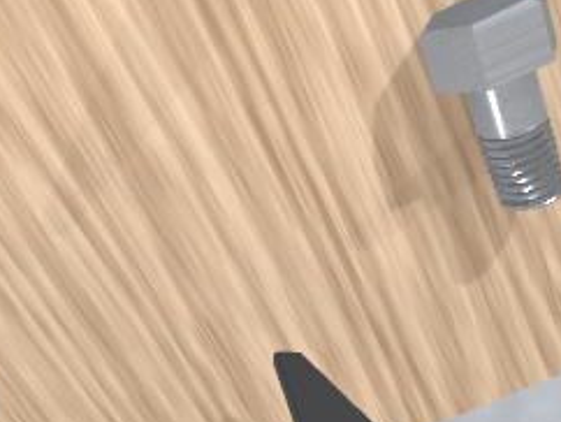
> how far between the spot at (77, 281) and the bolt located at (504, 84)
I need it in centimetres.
12.0 cm or so.
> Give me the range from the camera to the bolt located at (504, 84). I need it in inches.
Maybe 6.4 in.
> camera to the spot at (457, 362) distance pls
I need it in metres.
Somewhere near 0.217 m.
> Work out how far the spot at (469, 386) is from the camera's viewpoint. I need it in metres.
Its depth is about 0.221 m.
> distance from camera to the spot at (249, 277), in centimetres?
Around 19.3 cm.
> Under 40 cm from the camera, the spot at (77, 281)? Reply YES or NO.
YES
